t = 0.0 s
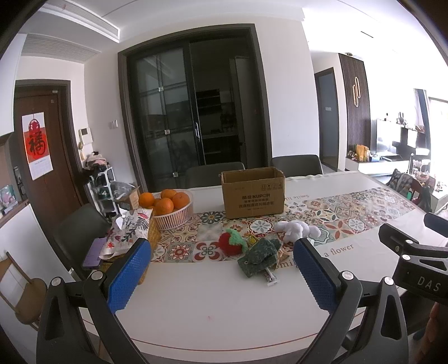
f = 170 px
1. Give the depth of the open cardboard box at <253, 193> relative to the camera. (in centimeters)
61.4
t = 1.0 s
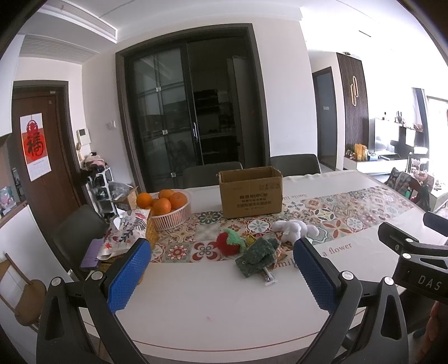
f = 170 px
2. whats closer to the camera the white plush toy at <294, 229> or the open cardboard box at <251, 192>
white plush toy
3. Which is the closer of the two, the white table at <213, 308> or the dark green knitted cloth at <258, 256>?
white table
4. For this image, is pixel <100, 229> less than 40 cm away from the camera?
nope
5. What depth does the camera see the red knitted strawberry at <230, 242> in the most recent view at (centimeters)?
45.5
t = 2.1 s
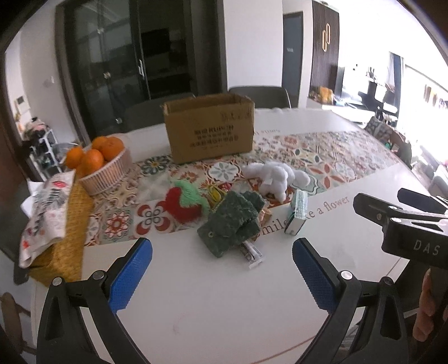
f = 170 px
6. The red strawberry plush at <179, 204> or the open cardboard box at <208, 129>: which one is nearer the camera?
red strawberry plush
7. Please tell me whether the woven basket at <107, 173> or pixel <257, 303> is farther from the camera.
woven basket at <107, 173>
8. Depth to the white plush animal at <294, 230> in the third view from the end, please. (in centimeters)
46.4
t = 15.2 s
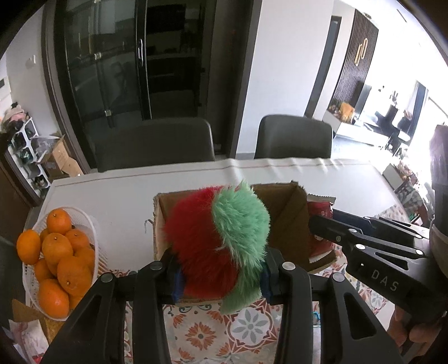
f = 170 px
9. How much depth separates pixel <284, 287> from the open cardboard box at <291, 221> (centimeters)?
23.4
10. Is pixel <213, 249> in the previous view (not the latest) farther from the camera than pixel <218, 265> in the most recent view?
yep
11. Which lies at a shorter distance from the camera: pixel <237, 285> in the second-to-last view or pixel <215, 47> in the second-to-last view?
pixel <237, 285> in the second-to-last view
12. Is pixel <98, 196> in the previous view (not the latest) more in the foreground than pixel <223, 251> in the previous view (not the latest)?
nope
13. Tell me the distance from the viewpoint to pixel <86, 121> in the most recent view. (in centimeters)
104.3
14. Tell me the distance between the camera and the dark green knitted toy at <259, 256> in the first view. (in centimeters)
40.1
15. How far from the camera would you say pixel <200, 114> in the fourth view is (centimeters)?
145.6
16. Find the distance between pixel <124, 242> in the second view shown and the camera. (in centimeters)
37.1
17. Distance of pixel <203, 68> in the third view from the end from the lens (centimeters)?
181.1
